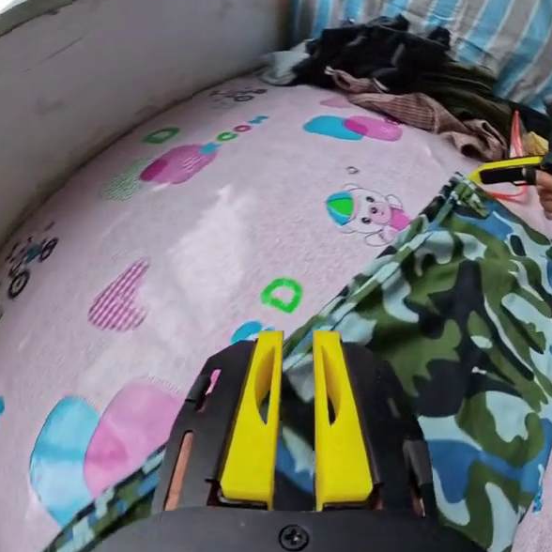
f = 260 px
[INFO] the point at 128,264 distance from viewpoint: 0.34 m
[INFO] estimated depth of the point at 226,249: 0.34 m
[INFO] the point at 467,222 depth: 0.35 m
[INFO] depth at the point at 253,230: 0.36 m
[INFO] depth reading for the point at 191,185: 0.43 m
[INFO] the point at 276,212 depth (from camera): 0.38 m
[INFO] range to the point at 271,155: 0.48 m
